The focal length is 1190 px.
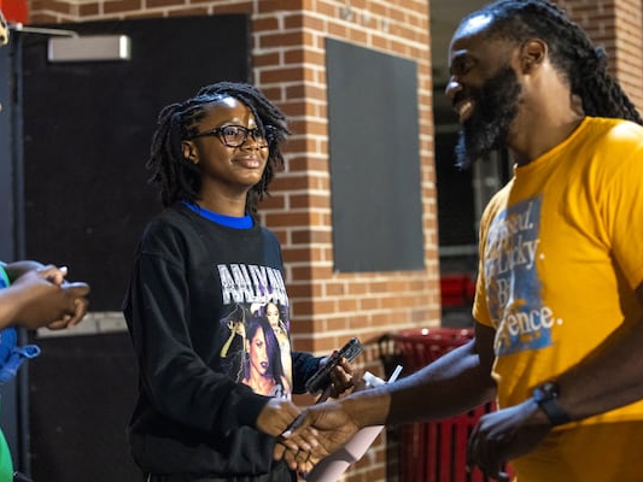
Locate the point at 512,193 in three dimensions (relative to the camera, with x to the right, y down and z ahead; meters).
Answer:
(0.42, -0.10, 2.60)

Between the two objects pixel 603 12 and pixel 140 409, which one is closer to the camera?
pixel 140 409

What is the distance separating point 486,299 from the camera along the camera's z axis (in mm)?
2651

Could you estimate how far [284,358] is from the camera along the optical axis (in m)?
3.49

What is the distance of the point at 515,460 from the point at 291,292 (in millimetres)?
3154

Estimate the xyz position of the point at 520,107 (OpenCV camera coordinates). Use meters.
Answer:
(0.42, -0.28, 2.53)

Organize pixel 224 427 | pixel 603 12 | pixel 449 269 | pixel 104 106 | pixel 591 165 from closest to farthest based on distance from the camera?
pixel 591 165 → pixel 224 427 → pixel 104 106 → pixel 603 12 → pixel 449 269

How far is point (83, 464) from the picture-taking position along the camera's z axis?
18.0 feet

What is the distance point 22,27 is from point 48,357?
1.56m

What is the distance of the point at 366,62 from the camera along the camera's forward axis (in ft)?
19.9

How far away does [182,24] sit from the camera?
18.4 ft

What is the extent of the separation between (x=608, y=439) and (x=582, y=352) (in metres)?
0.18

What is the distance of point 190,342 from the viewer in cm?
322

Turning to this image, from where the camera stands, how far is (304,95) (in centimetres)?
561

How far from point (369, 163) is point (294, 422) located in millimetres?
3100

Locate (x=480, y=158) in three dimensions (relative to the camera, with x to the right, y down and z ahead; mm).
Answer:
(361, -187, 2699)

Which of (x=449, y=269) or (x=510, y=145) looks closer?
(x=510, y=145)

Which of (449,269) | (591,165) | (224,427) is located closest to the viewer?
(591,165)

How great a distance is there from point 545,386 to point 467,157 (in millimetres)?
618

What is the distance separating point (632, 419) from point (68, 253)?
12.3 feet

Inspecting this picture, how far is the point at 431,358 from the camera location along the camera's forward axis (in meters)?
5.87

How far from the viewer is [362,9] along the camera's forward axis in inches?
241
